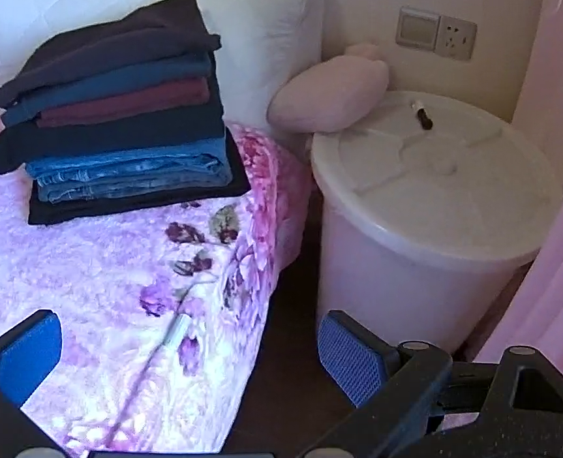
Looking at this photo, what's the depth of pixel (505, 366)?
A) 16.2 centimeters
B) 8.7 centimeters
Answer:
B) 8.7 centimeters
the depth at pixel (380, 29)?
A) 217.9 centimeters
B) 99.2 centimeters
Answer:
B) 99.2 centimeters
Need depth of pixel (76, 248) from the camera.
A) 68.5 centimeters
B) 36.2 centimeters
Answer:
A) 68.5 centimeters
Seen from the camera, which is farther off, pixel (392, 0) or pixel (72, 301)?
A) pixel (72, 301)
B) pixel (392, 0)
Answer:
B) pixel (392, 0)
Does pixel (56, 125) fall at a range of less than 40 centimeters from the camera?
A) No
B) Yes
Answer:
A) No
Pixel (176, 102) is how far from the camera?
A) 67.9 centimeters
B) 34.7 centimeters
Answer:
A) 67.9 centimeters
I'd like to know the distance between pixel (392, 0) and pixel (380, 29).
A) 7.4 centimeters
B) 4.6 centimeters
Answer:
A) 7.4 centimeters
